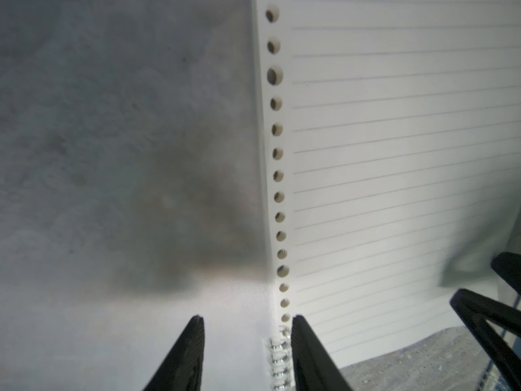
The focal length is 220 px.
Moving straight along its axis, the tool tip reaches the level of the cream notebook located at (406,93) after 5.9 centimetres.
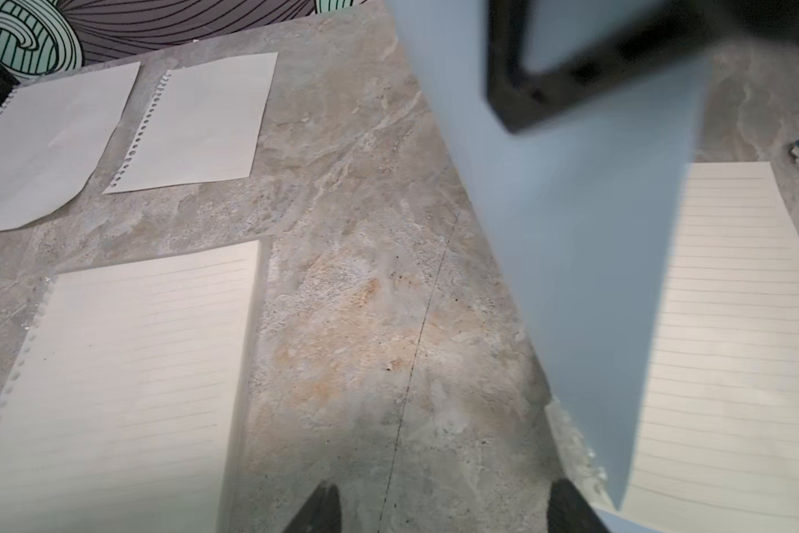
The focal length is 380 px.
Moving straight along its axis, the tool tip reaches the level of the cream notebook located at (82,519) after 8.0 centimetres.
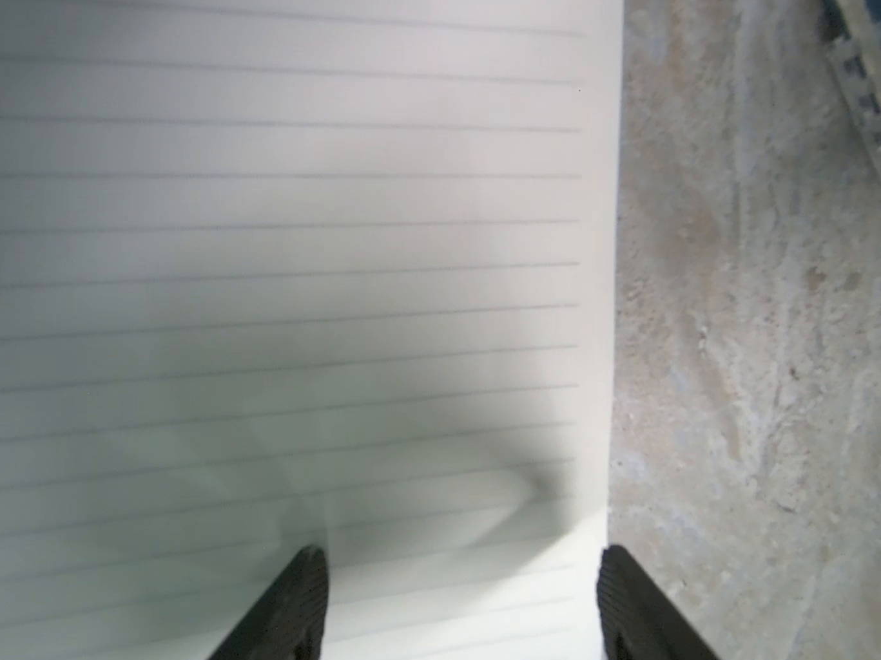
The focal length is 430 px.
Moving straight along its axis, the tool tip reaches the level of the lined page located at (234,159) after 2.6 centimetres.
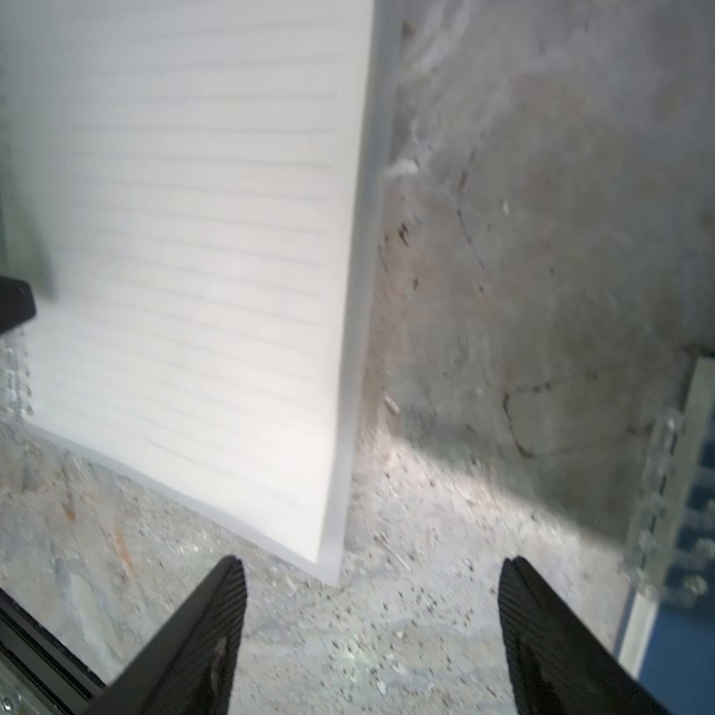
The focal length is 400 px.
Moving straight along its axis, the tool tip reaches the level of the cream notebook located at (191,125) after 9.2 centimetres.
